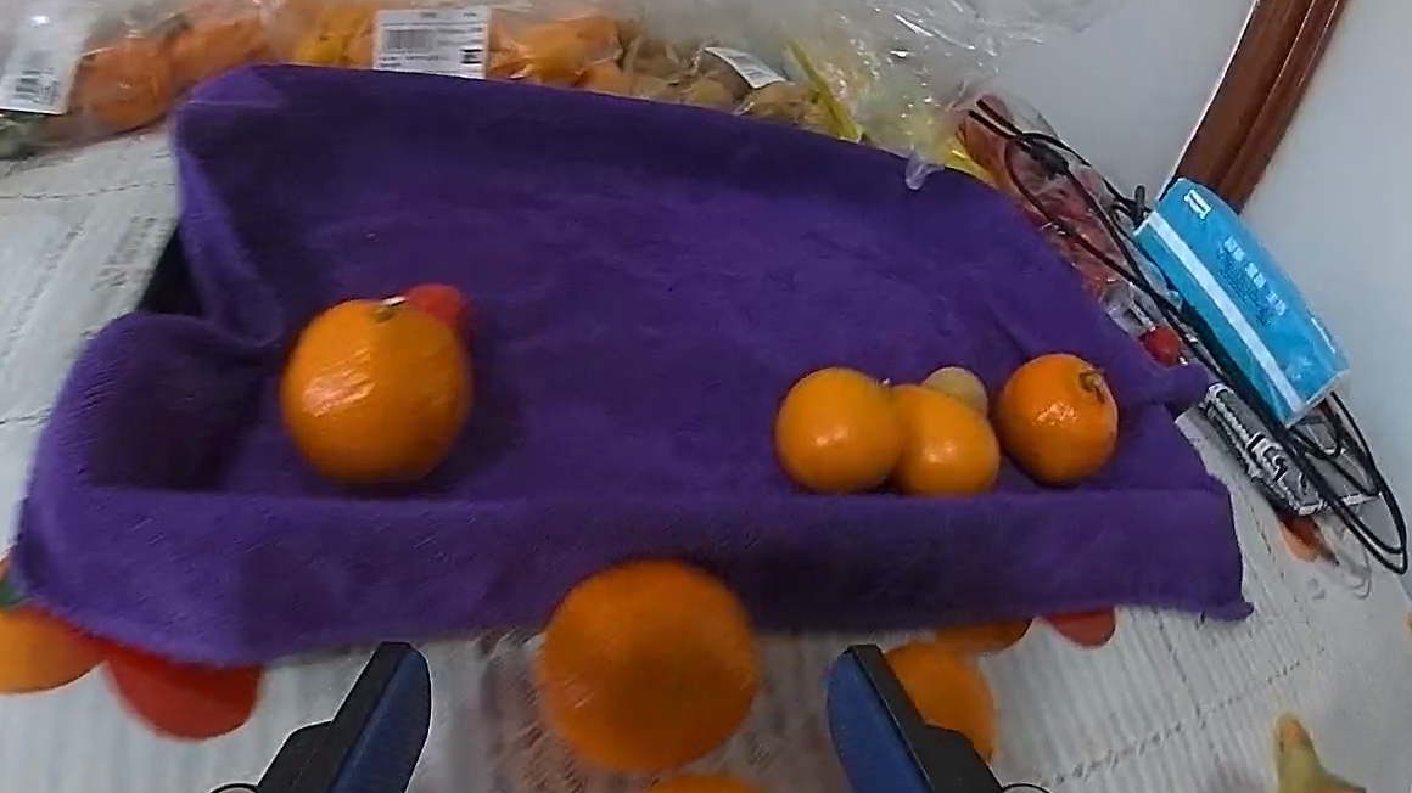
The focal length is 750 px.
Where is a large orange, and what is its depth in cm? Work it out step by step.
Position in the image: (645, 670)
Endpoints: (541, 695), (753, 637)
Span in the image = sqrt((753 - 541)**2 + (695 - 637)**2) = 220 px
True span ~ 4.0 cm
Depth = focal length * true span / span in the image = 750 * 4.0 / 220 = 13.6 cm
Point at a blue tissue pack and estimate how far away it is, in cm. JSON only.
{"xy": [1227, 280], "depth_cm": 32.4}
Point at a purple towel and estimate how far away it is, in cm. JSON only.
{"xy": [653, 264], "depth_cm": 25.4}
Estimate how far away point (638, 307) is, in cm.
23.4
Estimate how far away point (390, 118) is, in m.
0.250
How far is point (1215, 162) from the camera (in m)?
0.484
